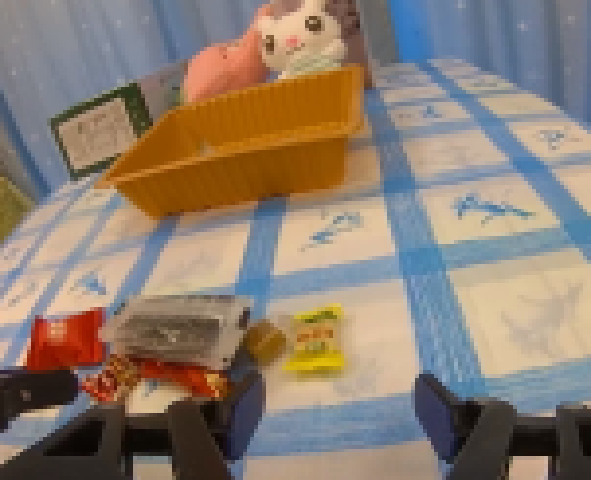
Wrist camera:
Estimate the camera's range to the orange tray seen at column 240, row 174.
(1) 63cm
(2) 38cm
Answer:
2
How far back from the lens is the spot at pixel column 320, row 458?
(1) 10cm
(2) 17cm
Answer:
2
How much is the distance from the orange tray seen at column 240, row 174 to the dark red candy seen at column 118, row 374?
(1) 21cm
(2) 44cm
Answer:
1
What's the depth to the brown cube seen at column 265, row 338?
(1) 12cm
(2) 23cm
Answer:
2
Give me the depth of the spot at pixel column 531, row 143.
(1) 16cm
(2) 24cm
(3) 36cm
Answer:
3
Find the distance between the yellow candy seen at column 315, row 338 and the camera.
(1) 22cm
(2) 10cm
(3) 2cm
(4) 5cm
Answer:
1
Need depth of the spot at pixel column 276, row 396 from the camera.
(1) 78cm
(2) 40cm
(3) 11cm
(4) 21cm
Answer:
4
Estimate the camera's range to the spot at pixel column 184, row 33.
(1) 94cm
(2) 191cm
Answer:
1
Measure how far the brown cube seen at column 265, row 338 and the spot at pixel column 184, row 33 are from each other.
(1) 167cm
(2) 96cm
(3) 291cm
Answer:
2
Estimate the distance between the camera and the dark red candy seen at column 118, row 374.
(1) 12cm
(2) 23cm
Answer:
2
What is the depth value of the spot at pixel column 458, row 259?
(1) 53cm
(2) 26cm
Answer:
2
